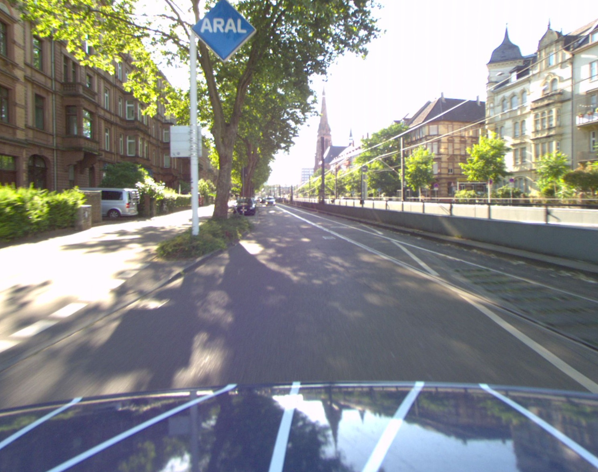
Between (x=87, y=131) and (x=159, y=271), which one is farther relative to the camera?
(x=87, y=131)

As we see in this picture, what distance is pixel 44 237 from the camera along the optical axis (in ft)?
43.0

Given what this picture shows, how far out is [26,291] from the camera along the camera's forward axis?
655 cm

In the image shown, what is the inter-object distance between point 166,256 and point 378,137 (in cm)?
7355

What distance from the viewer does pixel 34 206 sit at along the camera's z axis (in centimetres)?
1210

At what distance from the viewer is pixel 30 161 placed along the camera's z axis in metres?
23.5

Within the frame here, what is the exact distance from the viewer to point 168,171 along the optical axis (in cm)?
5234

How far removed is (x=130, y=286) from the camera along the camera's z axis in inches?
278

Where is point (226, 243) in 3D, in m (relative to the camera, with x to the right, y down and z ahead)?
(-2.40, 0.18, 12.16)

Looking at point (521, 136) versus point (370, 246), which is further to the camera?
point (521, 136)

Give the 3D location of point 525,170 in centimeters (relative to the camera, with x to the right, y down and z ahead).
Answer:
(2800, -828, 4462)

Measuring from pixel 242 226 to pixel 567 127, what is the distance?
39644 mm

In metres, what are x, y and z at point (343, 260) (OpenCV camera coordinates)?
(1.14, 0.59, 9.49)

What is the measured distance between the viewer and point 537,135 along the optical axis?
41.1 m

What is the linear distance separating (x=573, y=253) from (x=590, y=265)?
16.2 inches

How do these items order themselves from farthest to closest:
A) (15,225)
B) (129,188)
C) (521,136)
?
1. (521,136)
2. (129,188)
3. (15,225)

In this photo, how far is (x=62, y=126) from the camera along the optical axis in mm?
24402

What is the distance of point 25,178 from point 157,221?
25.4 feet

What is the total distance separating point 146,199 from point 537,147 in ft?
139

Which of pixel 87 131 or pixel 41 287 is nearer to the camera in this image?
pixel 41 287

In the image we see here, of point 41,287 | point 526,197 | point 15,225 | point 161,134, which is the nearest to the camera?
point 41,287

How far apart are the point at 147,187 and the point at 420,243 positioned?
65.9 ft

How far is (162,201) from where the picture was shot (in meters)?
28.9
